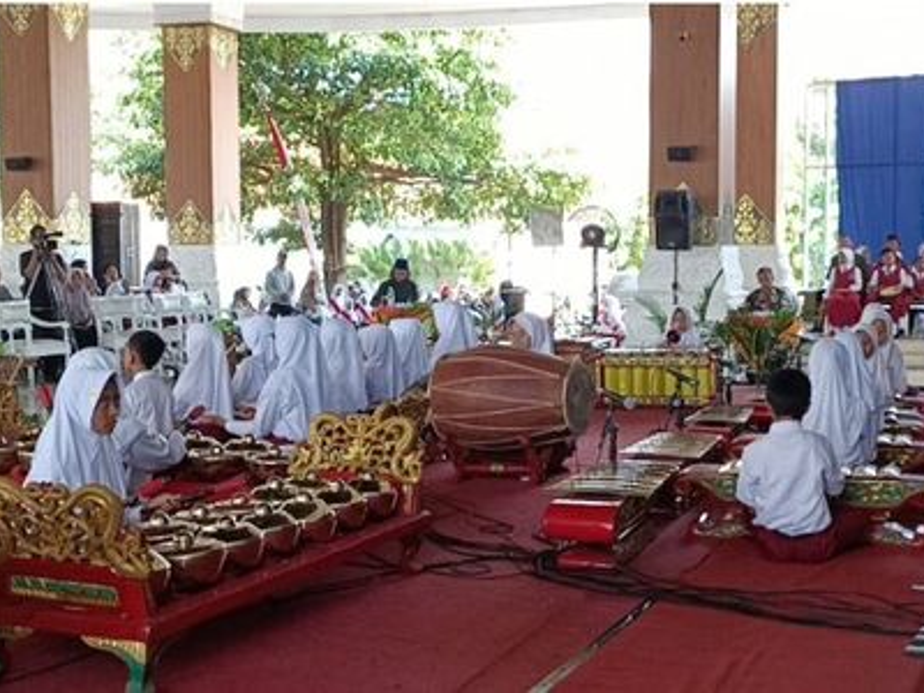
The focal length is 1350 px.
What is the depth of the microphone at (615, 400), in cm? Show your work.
Opposite edges: (598, 395), (638, 405)
Physical size across the line of sight ≈ 32.4 cm
Size in the image = sqrt((638 - 598)^2 + (405 - 395)^2) = 41 px
Depth = focal length * physical size / size in the image = 1350 * 32.4 / 41 = 1066.8 cm
